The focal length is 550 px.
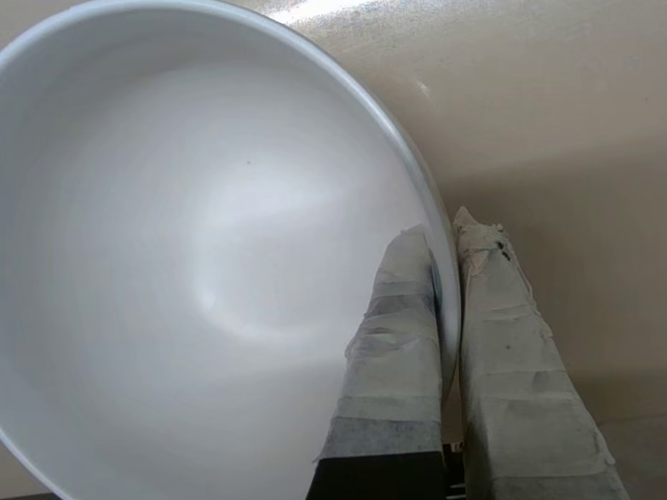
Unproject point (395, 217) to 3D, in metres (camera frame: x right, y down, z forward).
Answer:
(0.017, -0.009, 0.148)

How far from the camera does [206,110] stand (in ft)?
0.480

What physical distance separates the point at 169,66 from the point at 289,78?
2.7cm

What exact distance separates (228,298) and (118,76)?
0.067 m

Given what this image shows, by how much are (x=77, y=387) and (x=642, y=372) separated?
15.8 cm

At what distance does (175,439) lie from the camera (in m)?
0.150

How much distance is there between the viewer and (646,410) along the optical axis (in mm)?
157

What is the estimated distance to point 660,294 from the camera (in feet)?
0.484

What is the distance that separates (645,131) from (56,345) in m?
0.162

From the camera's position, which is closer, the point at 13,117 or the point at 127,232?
the point at 13,117

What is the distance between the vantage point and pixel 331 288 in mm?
164

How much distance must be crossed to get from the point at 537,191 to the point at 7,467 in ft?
0.740

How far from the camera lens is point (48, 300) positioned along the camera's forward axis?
146 mm

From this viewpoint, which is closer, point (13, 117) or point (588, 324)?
point (13, 117)

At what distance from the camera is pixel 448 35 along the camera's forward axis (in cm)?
14.5

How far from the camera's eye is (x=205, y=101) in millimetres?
144

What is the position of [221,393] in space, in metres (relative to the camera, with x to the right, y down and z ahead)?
(-0.031, 0.041, 0.159)

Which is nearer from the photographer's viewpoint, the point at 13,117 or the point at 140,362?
the point at 13,117

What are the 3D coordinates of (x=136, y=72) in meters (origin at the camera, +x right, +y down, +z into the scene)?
(-0.045, -0.041, 0.134)

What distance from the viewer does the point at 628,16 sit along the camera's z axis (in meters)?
0.132

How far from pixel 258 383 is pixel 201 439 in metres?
0.021
